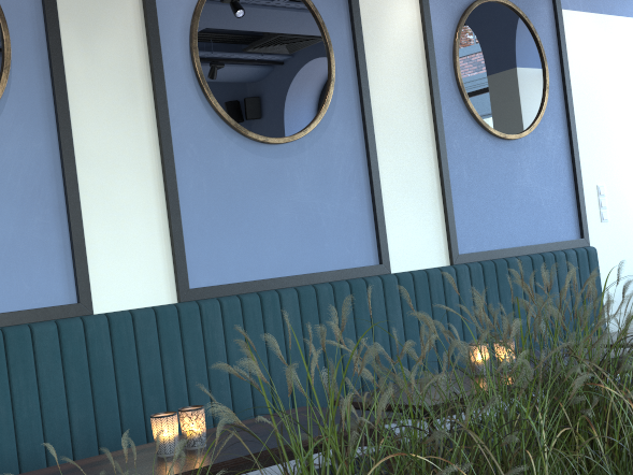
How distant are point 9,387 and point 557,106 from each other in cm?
394

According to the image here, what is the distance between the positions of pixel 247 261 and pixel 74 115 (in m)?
1.05

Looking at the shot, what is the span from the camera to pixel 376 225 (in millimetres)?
4963

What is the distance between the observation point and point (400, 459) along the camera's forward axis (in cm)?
218

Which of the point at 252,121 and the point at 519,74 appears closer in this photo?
the point at 252,121

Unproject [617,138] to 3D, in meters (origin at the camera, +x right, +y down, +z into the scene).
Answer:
(2.01, -0.66, 6.49)

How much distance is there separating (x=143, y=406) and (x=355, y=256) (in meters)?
1.44

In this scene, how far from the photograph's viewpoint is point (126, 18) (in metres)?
4.14

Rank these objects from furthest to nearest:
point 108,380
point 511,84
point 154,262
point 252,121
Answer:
point 511,84 → point 252,121 → point 154,262 → point 108,380

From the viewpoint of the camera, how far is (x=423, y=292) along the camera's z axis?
5050mm

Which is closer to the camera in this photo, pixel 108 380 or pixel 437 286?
pixel 108 380

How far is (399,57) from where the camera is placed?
5.21m

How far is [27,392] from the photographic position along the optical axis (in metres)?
3.60

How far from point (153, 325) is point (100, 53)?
3.86ft

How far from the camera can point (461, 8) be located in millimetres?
5582

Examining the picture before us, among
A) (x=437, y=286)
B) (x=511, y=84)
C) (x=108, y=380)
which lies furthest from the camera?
(x=511, y=84)

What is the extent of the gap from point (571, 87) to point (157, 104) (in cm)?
308

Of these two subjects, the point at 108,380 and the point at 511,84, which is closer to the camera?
the point at 108,380

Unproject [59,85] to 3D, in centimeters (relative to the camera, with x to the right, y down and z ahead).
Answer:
(-105, -62, 387)

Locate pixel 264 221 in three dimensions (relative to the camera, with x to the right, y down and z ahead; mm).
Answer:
(-245, -73, 4516)

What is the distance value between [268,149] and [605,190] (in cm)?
277

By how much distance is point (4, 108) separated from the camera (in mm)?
3742

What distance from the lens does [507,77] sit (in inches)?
227
